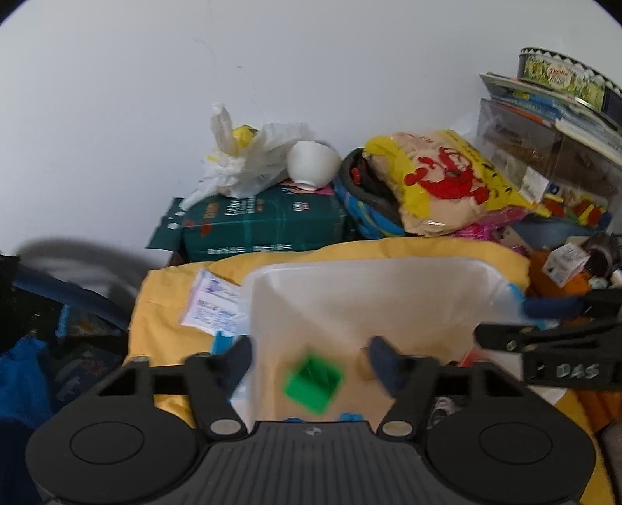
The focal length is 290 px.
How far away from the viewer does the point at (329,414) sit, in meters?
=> About 0.296 meters from the camera.
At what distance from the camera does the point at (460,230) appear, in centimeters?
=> About 44.8 centimeters.
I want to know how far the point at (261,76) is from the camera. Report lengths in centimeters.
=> Close to 44.8 centimeters.
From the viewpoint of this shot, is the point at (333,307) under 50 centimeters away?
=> Yes
